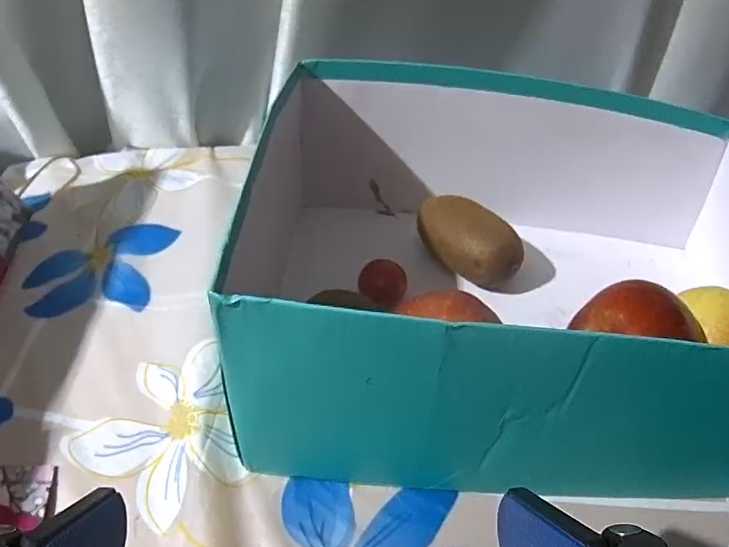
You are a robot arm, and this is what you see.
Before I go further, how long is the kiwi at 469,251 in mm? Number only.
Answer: 69
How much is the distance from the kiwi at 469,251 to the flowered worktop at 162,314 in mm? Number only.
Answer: 178
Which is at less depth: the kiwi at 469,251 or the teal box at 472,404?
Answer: teal box
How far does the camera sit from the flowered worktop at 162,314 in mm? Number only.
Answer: 342
